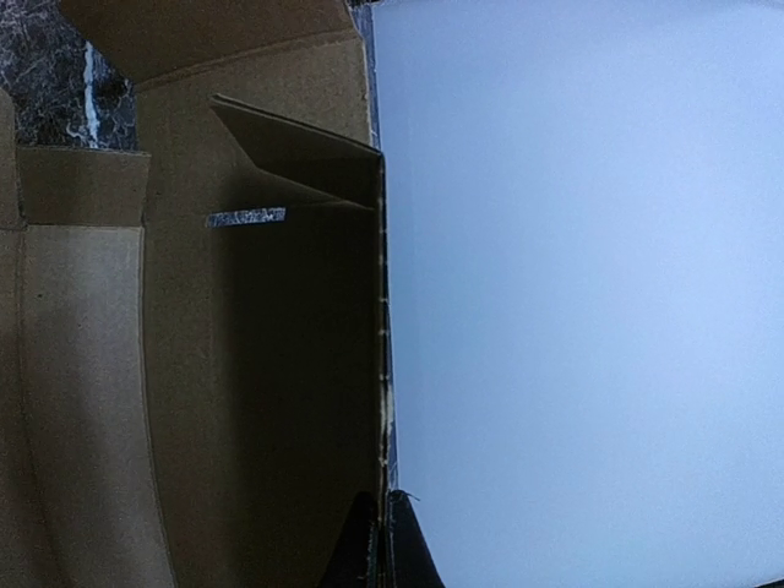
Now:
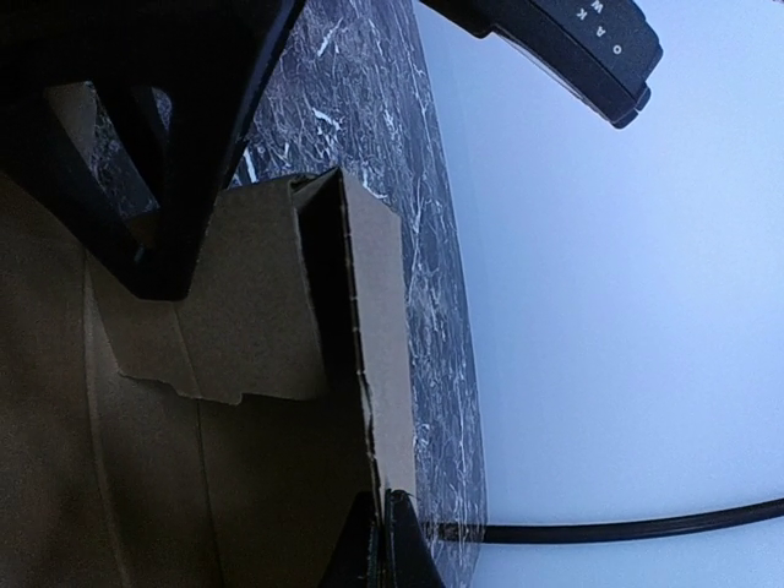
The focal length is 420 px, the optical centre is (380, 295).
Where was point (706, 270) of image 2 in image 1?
[656, 359]
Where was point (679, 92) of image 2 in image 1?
[641, 171]
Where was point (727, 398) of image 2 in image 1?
[671, 493]
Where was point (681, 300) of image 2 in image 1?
[627, 391]
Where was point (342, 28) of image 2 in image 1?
hidden
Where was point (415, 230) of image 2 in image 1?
hidden
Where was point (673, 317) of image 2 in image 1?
[616, 408]
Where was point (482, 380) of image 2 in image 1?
[404, 460]
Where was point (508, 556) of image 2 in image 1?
out of view
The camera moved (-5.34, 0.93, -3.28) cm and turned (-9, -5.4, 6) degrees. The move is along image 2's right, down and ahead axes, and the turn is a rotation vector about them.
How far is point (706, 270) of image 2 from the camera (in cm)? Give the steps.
In image 1: (656, 359)
Lens distortion: too large to triangulate
Depth by eye ≈ 54.4 cm
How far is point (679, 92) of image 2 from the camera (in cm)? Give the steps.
In image 1: (641, 171)
Lens distortion: too large to triangulate
Depth by eye ≈ 50.0 cm
